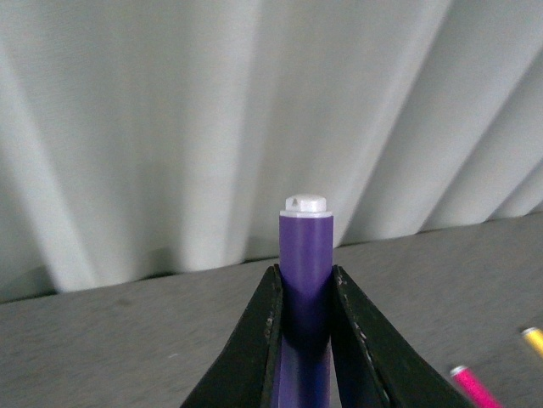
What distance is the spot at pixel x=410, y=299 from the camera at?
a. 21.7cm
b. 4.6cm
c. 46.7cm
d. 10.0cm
c
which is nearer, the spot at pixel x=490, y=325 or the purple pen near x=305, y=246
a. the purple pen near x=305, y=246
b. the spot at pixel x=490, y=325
a
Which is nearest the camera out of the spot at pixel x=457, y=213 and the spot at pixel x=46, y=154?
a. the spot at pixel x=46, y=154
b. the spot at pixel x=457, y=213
a
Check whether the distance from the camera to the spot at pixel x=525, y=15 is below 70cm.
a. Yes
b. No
a
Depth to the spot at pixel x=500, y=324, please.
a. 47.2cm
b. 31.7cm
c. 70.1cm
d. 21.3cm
a
